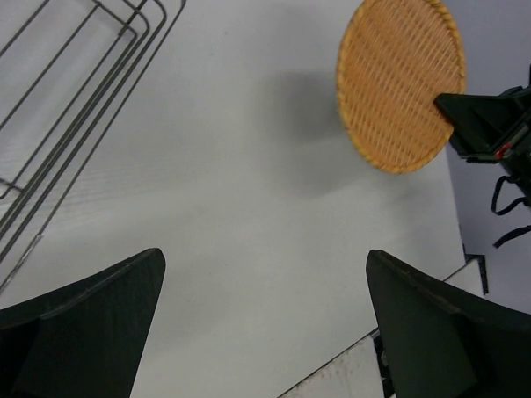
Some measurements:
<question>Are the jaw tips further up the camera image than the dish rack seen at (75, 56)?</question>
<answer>No.</answer>
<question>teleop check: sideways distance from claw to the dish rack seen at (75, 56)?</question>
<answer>Approximately 19.4 cm to the left.</answer>
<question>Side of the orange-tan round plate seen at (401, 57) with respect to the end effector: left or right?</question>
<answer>Right for the orange-tan round plate seen at (401, 57).</answer>
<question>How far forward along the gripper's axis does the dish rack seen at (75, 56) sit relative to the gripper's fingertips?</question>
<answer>Approx. 24.8 cm.</answer>
